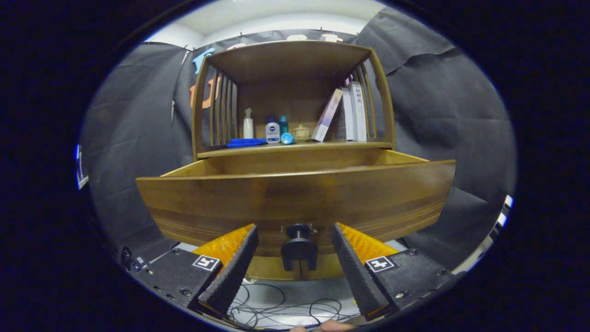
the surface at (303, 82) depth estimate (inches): 24.5
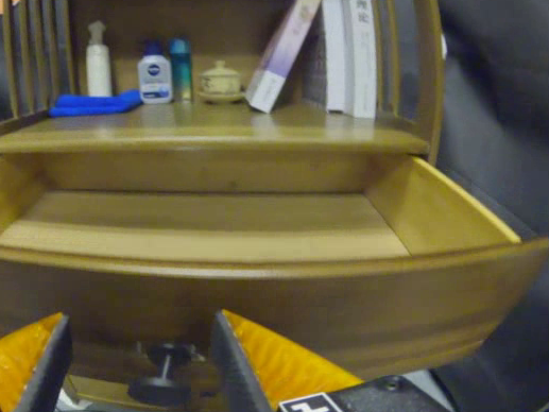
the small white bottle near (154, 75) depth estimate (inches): 22.0
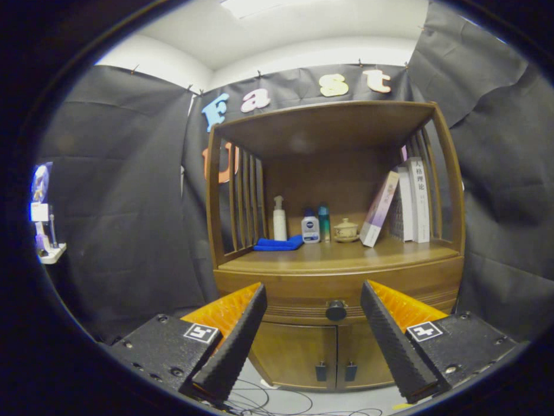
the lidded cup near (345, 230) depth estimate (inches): 22.6
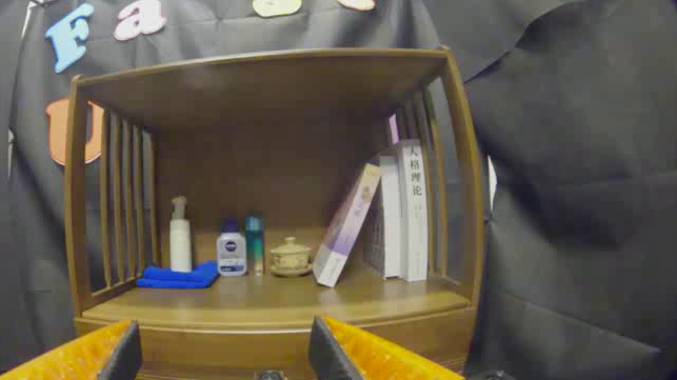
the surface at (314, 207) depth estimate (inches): 29.4
